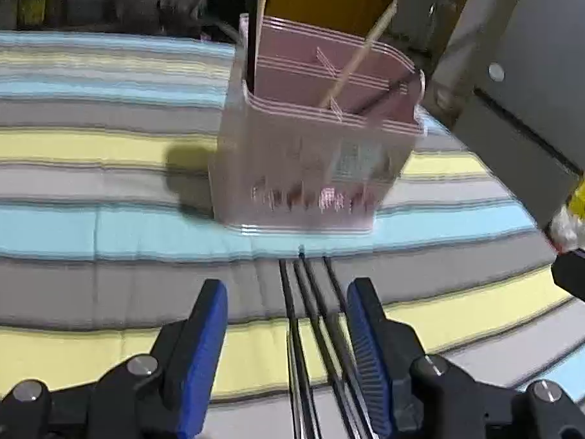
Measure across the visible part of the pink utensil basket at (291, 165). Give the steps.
Actual span ≈ 17.1 cm
Edges: (298, 230), (343, 35)
Apparent span = sqrt((343 - 298)^2 + (230 - 35)^2) = 200 px
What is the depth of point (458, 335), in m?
0.280
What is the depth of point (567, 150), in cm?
100.8
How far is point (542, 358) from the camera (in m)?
0.277
